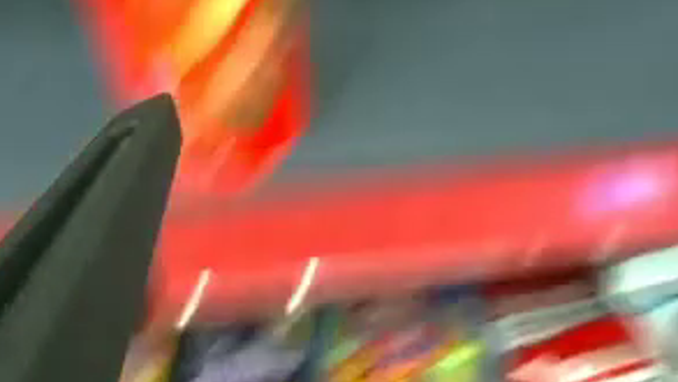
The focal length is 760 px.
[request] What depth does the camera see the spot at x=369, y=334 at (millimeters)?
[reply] Estimated at 684 mm.
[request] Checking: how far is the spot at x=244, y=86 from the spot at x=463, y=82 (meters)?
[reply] My estimate is 0.110 m.
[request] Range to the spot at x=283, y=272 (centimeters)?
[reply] It's 29.7 cm away.
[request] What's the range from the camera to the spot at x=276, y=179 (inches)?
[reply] Depth: 11.7 in.
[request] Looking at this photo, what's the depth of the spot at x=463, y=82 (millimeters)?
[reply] Around 335 mm.
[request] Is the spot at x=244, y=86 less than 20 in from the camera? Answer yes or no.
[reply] Yes
